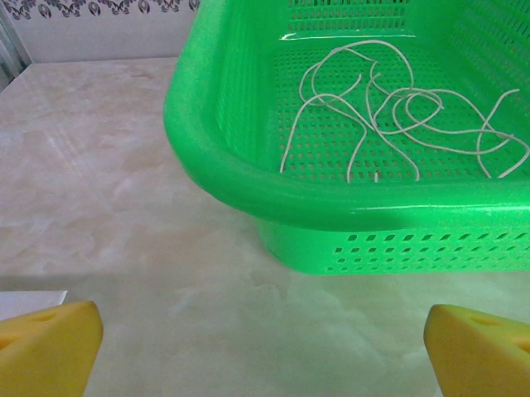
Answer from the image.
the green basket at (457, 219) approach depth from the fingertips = 0.8 centimetres.
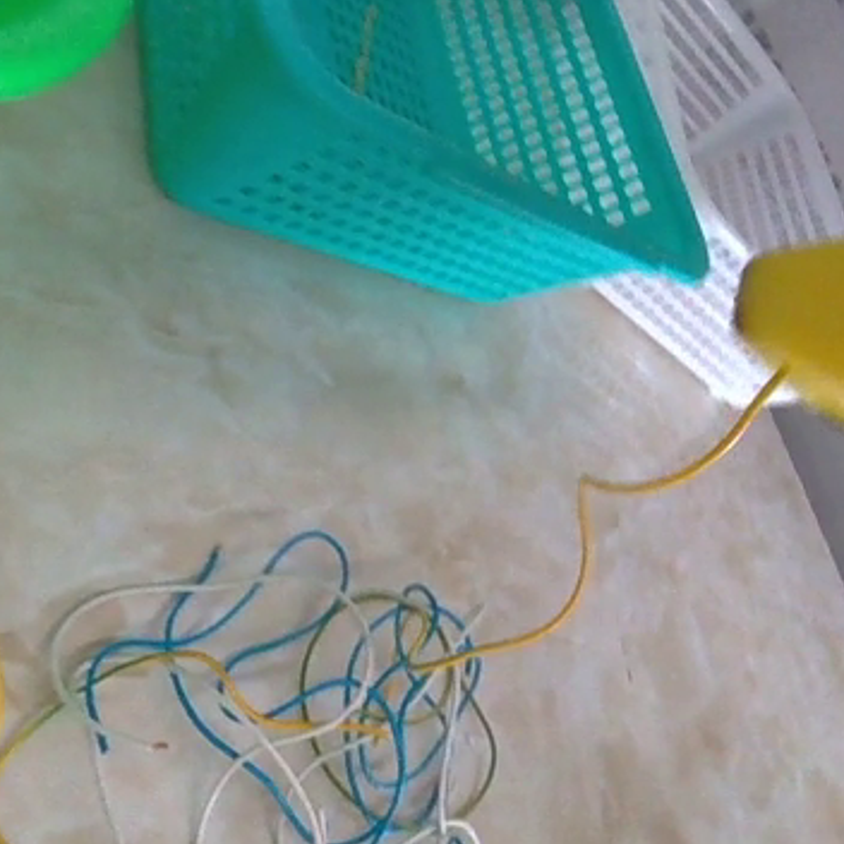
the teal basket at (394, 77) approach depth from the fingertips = 43.8 centimetres.
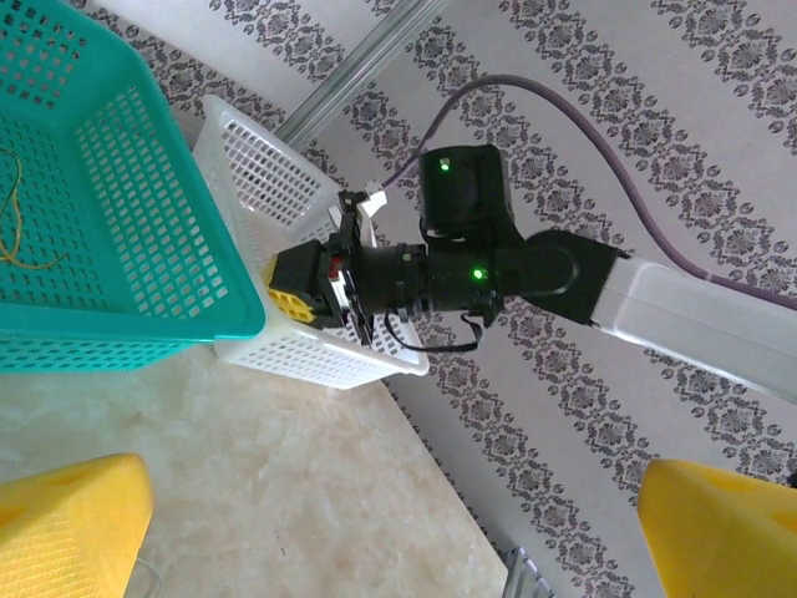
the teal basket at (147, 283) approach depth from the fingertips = 29.2 centimetres.
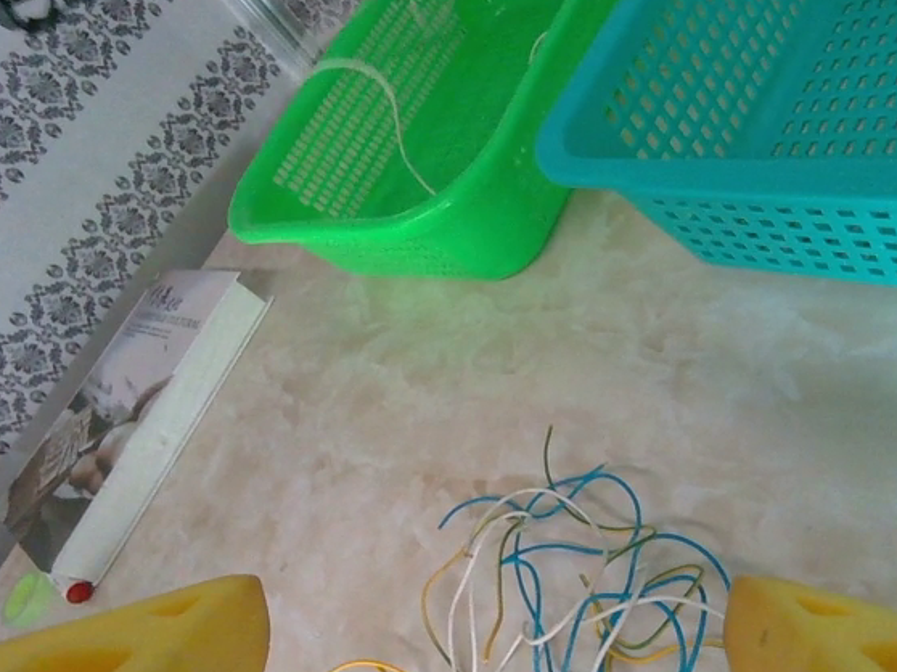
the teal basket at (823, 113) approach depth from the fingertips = 28.3 centimetres.
